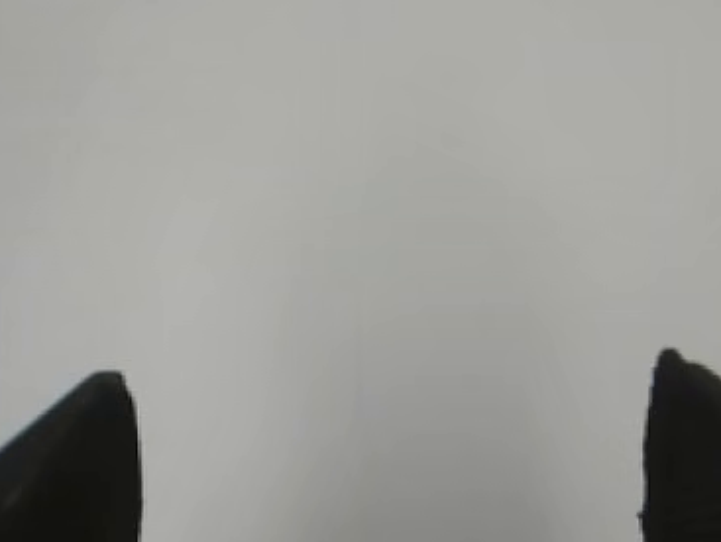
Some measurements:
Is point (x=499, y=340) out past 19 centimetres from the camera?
yes
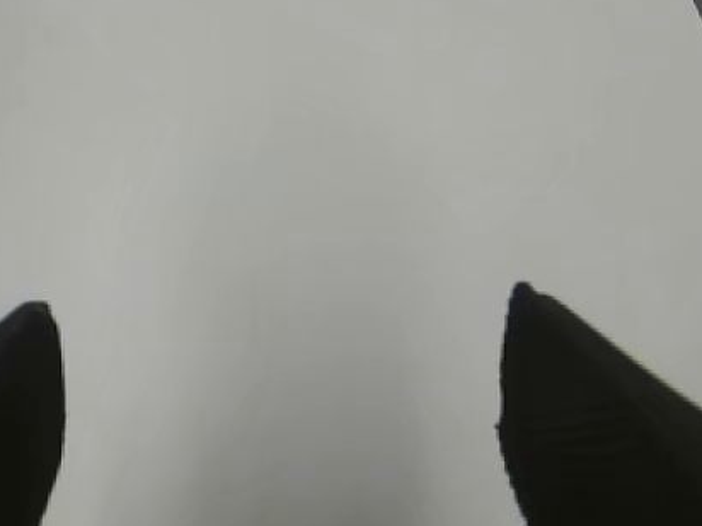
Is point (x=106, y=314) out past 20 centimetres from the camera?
yes
